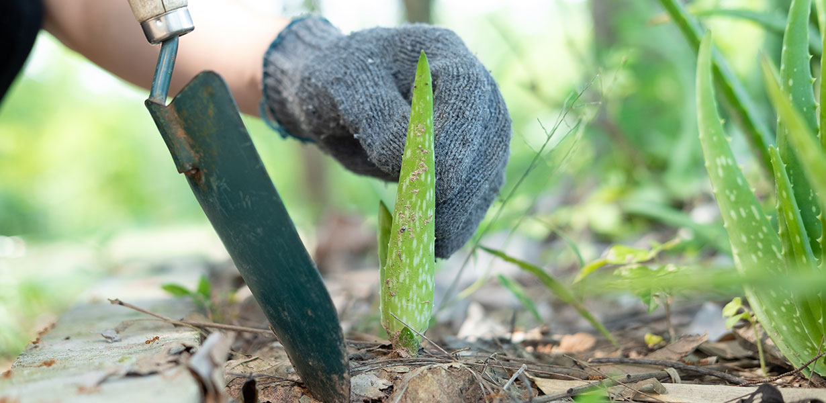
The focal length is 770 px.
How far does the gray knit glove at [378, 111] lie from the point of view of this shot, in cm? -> Looks like 42.4cm.
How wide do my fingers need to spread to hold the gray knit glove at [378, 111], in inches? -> 3.7in or so.
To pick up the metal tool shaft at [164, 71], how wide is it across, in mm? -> 8mm
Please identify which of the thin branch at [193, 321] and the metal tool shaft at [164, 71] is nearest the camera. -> That's the metal tool shaft.
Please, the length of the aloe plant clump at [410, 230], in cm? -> I'd guess 14.7cm.
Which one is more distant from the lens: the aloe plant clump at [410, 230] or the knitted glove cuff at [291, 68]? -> The knitted glove cuff.
